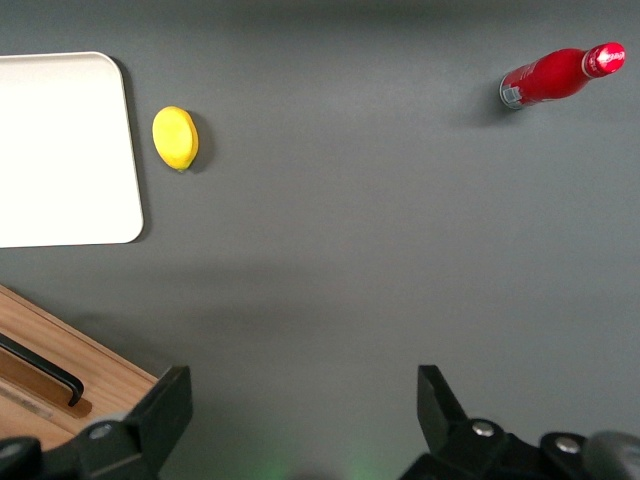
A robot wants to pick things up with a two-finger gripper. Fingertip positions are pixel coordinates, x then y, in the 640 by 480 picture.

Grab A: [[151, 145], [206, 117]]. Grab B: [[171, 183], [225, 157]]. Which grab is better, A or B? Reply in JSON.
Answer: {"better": "A", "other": "slips"}

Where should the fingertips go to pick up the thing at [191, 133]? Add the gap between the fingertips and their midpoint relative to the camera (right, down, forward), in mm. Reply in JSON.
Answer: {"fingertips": [[151, 127], [206, 153]], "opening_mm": 84, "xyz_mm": [-206, -142, 544]}

